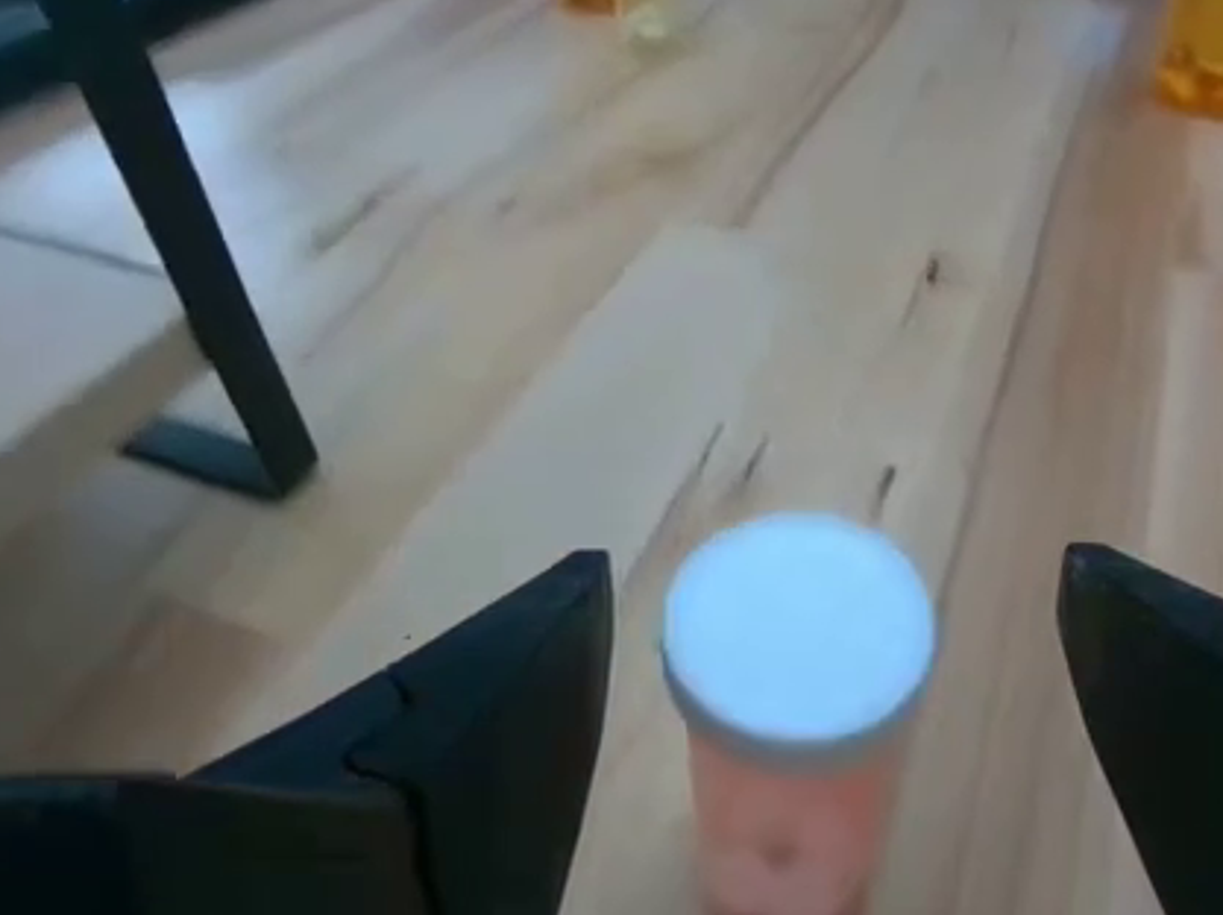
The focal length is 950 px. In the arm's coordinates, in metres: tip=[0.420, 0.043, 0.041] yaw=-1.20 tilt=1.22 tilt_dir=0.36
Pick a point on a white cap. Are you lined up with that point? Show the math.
White cap: at (802, 608)
Going straight down, the gripper lands at: (836, 591)
Gap right in the picture: about -0.006 m
Gap up in the picture: about -0.013 m
Picture right, in the arm's axes = (cos(yaw), sin(yaw)) = (cos(-1.20), sin(-1.20)) = (0.362, -0.932)
Picture up, in the arm's axes = (-sin(yaw), cos(yaw)) = (0.932, 0.362)
Move = gap right * picture right + gap up * picture up = -0.006 * (0.362, -0.932) + (-0.013) * (0.932, 0.362) = (-0.014, 0.001) m
Target = tip + move = (0.420, 0.043) + (-0.014, 0.001) = (0.406, 0.044) m
Distance to move = sqrt((-0.014)^2 + 0.001^2) = 0.014 m
Lined up (within 0.02 m)? 0.014 < 0.02, so yes
